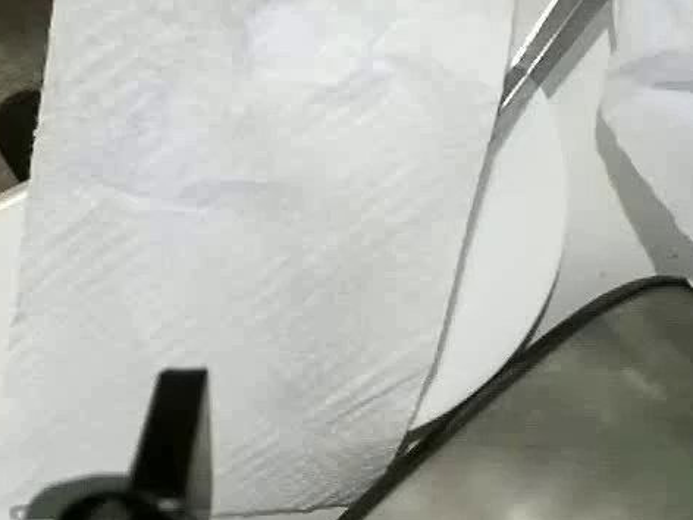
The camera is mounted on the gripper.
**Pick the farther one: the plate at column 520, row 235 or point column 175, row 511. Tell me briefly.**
It would be the plate at column 520, row 235.

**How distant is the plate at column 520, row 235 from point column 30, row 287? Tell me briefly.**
Just about 187 mm.

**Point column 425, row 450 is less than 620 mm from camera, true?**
yes

